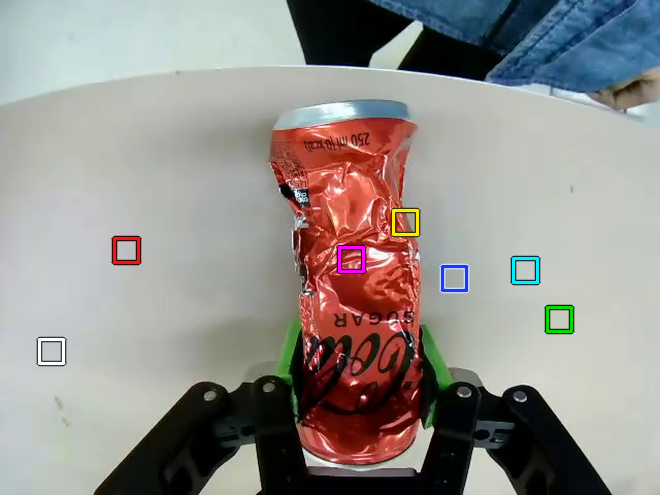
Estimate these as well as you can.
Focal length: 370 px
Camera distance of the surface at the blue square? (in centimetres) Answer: Roughly 15.7 centimeters.
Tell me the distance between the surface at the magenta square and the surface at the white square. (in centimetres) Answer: They're about 16.5 centimeters apart.
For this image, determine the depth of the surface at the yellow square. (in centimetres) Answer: Its depth is about 12.1 centimeters.
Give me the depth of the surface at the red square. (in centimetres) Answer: Roughly 14.8 centimeters.
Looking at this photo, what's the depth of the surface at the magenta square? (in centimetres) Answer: That's 11.6 centimeters.
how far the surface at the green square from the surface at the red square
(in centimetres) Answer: Looks like 20.9 centimeters.
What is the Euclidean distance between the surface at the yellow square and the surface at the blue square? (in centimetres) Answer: I'd say 5.1 centimeters.
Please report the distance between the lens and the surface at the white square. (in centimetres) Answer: 15.3 centimeters.
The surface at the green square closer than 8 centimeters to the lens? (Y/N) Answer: N
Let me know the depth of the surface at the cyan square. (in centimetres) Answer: Roughly 15.8 centimeters from the viewpoint.
